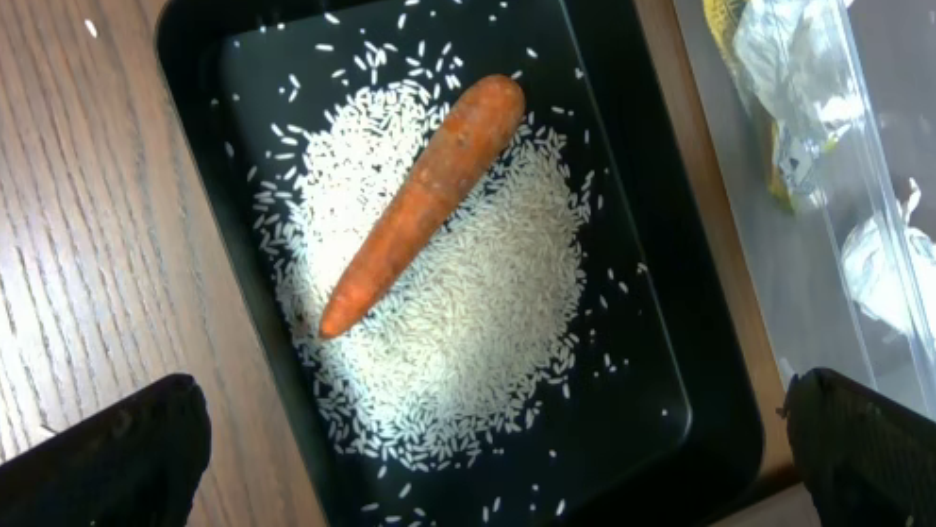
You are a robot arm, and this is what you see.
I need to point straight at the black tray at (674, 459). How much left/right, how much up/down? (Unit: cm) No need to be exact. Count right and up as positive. 9, -18
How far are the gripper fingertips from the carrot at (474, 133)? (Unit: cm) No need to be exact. 17
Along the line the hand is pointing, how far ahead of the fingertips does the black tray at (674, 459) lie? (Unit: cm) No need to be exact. 14
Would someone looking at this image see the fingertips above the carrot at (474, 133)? no
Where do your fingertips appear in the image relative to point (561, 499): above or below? above
